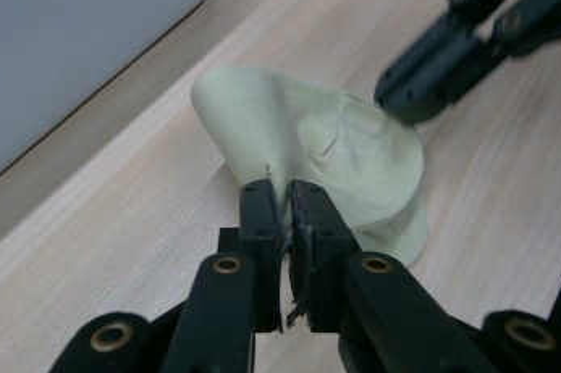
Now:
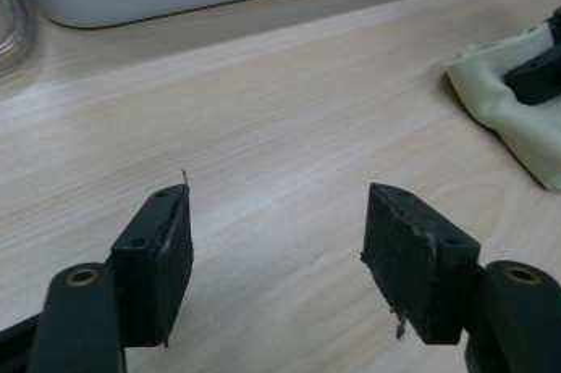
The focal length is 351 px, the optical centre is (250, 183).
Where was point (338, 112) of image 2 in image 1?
[131, 298]
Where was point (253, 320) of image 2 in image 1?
out of view
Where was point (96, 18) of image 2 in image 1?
out of view
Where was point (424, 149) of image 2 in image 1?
hidden
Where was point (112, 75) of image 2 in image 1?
out of view
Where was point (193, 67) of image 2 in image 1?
out of view
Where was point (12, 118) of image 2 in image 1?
out of view
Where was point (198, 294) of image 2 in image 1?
out of view
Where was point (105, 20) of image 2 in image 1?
out of view
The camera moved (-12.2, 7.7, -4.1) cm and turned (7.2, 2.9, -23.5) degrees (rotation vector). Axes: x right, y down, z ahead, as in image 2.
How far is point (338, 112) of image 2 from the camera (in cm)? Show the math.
Match in image 1: (131, 298)
Lens distortion: small
Without the rotation = (131, 298) rotated by (-7.2, -2.9, 23.5) degrees = (58, 285)
Parallax in x = 58 − 338 = -280 px
Pixels from centre = 58 − 250 = -192 px
Depth = (focal length × move right − pixels from centre × move ahead) / parallax = (351 × (-12.2) − (-192) × (-4.1)) / (-280) = (-4282.2 − 787.2) / (-280) = -5069.4 / (-280) = 18.1 cm
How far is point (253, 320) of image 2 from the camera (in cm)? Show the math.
Match in image 1: out of view, so can't triangulate
Depth ≈ 11.5 cm
